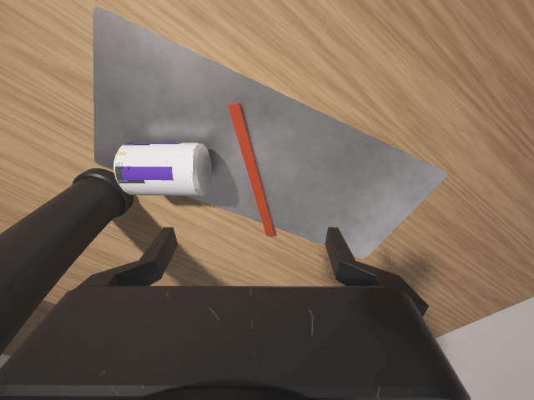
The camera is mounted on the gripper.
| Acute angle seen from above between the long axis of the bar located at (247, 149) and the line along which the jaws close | 78° |
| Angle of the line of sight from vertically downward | 34° |
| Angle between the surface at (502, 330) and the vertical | 0° |
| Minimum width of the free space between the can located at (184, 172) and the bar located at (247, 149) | 4.7 centimeters |
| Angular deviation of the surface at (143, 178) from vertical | 83° |
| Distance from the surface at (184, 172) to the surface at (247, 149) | 9.7 centimeters |
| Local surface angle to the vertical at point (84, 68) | 90° |
